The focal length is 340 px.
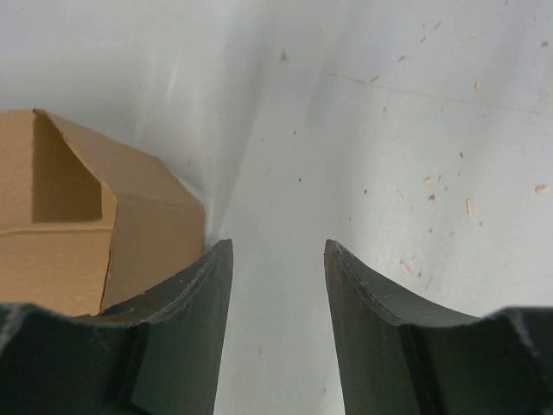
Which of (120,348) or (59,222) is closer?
(120,348)

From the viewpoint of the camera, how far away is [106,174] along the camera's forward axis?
0.496 feet

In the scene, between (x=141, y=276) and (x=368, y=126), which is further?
(x=368, y=126)

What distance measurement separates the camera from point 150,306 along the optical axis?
0.080 meters

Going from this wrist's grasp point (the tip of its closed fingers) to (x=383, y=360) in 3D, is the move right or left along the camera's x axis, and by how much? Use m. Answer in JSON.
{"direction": "right", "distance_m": 0.022}

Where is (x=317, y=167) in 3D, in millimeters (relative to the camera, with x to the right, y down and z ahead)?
(26, -25, 217)

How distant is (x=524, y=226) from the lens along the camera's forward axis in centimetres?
20.1

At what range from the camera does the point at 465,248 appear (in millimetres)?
205

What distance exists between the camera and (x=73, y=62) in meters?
0.246

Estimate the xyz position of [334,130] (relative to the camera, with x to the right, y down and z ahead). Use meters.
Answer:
(0.037, -0.048, 0.217)

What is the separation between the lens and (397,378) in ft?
0.200

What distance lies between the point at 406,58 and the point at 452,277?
0.452 feet

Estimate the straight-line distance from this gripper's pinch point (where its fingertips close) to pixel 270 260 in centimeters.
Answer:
7.4

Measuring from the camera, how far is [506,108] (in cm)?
20.2

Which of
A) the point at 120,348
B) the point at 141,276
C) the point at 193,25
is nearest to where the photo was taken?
the point at 120,348

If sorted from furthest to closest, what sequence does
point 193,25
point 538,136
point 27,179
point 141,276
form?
point 193,25 > point 538,136 > point 141,276 > point 27,179

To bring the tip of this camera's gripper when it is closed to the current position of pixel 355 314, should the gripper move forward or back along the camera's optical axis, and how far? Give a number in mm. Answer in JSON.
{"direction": "back", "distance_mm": 59}

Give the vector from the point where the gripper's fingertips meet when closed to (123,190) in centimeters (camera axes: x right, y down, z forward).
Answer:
(-6.6, -2.4, 0.1)

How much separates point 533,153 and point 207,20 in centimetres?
22.3

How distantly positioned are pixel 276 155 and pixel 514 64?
152mm

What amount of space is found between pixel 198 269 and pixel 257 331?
13.3 centimetres

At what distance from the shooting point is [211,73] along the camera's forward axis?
0.229m

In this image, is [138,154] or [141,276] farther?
[138,154]

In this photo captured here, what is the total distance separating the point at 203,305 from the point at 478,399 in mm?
71

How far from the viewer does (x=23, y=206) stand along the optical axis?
14.4 centimetres

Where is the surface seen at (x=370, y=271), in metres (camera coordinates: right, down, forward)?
(0.029, 0.021, 0.106)
